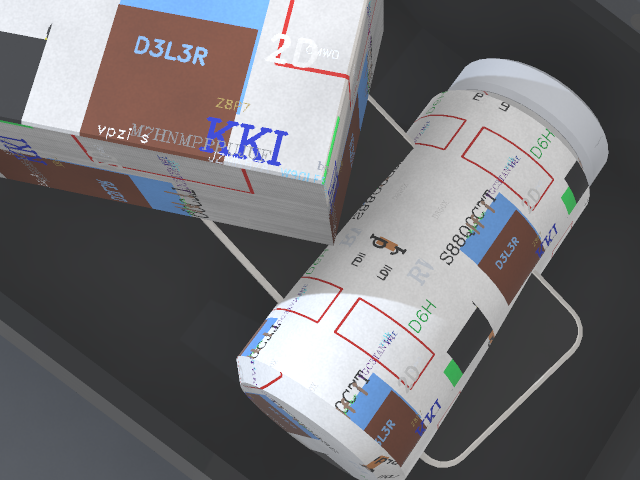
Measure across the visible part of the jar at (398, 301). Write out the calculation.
Physical size ≈ 14.9 cm
Opposite edges: (303, 444), (549, 75)
Apparent size = √((549 − 303)² + (444 − 75)²) = 443 px
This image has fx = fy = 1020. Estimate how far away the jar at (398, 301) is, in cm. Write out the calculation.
Distance = focal length × physical size / apparent size = 1020 × 14.9 / 443 = 34.3 cm
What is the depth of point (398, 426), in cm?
30.5
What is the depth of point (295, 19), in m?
0.275
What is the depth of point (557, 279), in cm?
39.3
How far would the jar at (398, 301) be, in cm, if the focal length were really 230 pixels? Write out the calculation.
Distance = focal length × physical size / apparent size = 230 × 14.9 / 443 = 7.7 cm
